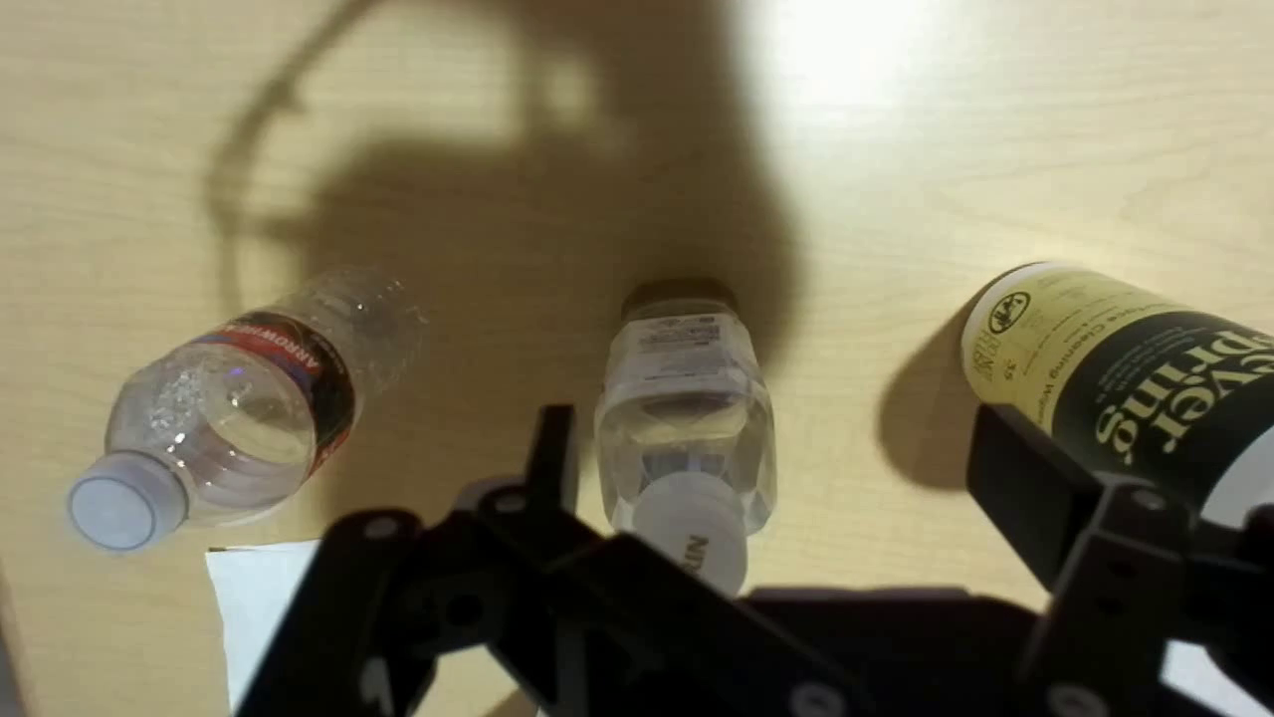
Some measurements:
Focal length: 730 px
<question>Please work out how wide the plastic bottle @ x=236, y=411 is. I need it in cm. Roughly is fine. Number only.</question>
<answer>6</answer>
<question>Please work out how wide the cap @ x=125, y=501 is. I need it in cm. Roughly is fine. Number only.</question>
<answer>3</answer>
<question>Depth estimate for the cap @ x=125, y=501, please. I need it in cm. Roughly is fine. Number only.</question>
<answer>20</answer>
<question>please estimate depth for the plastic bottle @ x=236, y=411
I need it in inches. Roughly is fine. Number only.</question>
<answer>9</answer>
